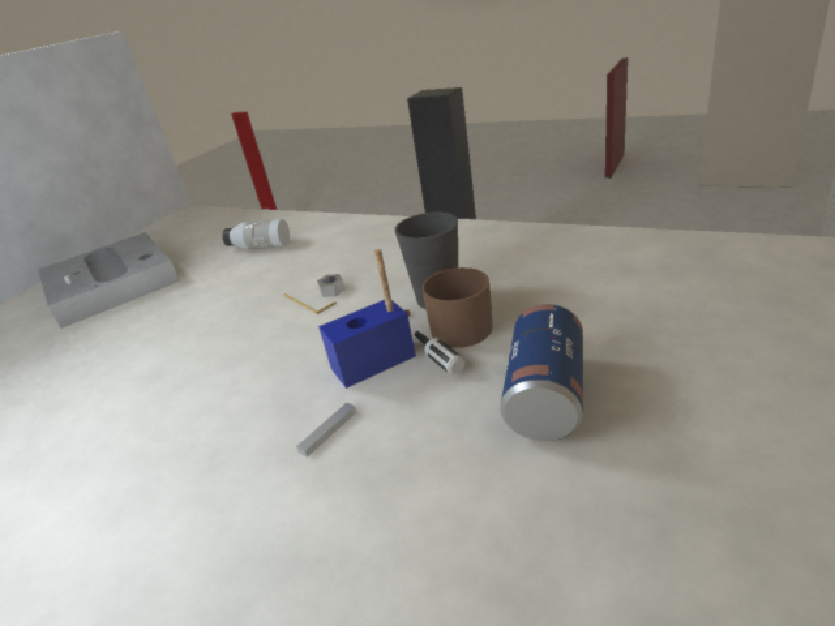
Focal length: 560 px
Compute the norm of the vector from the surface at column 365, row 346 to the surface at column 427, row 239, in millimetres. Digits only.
141
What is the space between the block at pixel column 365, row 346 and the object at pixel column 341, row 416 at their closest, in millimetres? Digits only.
32
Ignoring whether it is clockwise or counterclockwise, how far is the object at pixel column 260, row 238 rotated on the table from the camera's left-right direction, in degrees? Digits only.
10
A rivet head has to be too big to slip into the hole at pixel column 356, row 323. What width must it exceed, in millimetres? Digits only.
21
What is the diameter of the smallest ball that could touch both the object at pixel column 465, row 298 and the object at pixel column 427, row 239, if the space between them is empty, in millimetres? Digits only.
10
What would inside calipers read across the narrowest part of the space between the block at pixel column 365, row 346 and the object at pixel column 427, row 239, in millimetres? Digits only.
59
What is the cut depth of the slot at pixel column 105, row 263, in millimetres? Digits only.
16
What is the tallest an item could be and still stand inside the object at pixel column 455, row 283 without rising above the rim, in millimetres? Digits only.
57
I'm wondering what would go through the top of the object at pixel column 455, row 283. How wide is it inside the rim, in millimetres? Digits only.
69
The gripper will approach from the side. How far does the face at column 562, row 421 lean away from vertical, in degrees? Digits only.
0
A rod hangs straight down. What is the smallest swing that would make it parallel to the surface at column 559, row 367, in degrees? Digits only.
64
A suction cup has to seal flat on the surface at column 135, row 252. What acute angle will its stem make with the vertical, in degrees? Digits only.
1
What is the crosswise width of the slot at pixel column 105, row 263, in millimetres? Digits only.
47
